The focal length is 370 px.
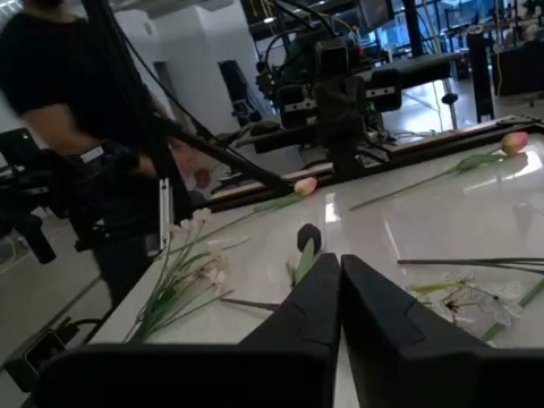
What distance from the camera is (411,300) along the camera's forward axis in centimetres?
7.3

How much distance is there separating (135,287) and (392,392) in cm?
58.0

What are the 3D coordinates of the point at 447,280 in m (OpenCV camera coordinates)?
(0.174, 0.076, 0.351)

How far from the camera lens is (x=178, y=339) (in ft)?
1.365

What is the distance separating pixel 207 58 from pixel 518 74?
409.5cm

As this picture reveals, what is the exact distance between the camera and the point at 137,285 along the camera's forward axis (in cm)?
59.1

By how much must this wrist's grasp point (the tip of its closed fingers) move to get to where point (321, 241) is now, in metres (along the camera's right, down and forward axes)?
(0.048, 0.033, 0.395)

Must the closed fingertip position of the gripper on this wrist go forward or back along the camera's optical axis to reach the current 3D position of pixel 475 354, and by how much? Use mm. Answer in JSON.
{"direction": "back", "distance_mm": 71}

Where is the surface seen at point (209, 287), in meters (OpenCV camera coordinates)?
(-0.083, 0.112, 0.502)

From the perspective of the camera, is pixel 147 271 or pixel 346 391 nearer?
pixel 346 391

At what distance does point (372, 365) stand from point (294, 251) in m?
0.457

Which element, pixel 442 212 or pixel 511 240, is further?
pixel 442 212

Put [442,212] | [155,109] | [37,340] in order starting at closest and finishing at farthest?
[37,340] → [442,212] → [155,109]

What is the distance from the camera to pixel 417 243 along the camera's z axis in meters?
0.437

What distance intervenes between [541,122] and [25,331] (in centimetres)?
304.3

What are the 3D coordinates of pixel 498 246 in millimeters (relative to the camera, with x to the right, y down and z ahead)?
(244, 46, 375)

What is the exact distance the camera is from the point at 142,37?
5.166 m

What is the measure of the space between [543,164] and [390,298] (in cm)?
59.4

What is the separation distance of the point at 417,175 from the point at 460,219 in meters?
0.207

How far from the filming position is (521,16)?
13.278 ft

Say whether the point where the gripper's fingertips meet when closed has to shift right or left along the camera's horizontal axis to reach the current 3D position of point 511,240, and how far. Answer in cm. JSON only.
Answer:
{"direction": "right", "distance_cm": 24.0}

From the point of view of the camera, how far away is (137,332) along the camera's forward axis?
1.444 ft

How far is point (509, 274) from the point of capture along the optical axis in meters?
0.330

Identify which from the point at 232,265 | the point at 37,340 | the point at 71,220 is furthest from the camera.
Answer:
the point at 71,220

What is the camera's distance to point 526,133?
2.163 ft

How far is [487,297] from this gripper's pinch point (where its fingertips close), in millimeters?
236

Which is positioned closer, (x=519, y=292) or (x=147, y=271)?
(x=519, y=292)
